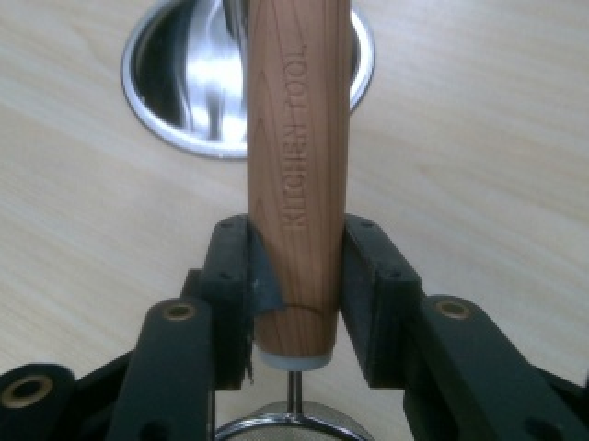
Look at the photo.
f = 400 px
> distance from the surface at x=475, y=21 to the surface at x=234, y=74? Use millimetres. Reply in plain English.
From the surface at x=475, y=21 to the surface at x=234, y=74 it is 148 millimetres.
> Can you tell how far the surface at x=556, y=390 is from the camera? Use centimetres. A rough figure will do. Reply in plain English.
Measured from the camera, the surface at x=556, y=390 is 7 centimetres away.
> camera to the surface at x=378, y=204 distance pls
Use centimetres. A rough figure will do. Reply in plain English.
From the viewpoint of this photo, the surface at x=378, y=204 is 20 centimetres away.
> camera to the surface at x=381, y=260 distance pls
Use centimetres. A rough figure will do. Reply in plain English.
The range from the camera to the surface at x=381, y=260 is 8 centimetres.
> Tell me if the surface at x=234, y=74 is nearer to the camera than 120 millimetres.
no
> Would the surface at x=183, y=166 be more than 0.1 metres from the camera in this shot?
yes
